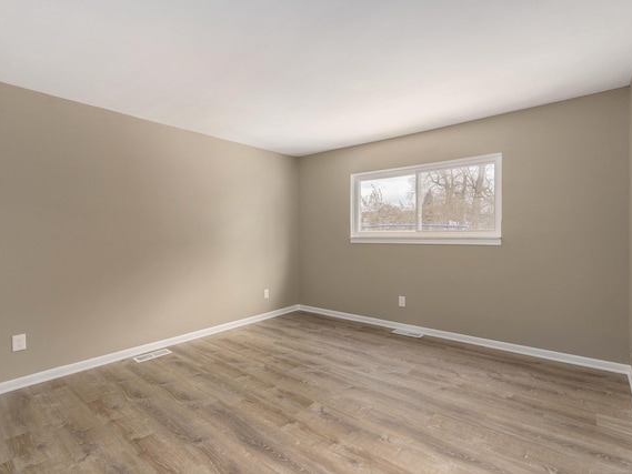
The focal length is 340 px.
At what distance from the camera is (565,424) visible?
212 cm

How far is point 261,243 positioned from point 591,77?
3.68 m

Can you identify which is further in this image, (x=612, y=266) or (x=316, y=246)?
(x=316, y=246)

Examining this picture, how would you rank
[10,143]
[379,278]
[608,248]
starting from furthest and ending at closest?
[379,278] → [608,248] → [10,143]

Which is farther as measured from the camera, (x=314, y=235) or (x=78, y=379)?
(x=314, y=235)

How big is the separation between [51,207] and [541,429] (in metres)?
3.85

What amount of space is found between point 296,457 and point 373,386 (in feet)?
3.31

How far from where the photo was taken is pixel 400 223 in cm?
427

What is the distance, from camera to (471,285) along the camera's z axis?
3.62m

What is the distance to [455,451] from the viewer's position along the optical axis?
1.85m

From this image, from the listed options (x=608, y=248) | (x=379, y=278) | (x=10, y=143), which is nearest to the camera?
(x=10, y=143)

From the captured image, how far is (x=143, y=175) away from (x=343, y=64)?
2.23 m

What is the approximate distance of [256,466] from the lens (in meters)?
1.69

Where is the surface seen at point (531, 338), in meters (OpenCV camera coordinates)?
(2.03, 0.95, 3.28)

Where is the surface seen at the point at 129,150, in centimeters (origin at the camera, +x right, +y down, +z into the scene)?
(-183, -85, 319)

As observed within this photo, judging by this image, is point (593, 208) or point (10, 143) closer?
point (10, 143)

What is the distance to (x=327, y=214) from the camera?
15.8 feet

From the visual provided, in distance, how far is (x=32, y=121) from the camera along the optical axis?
2580 millimetres

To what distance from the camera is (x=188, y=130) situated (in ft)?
12.1

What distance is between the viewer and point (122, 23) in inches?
71.3

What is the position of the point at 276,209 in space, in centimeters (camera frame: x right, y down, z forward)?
(-59, -40, 480)

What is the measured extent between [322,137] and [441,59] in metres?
1.93

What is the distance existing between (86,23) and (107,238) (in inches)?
72.2
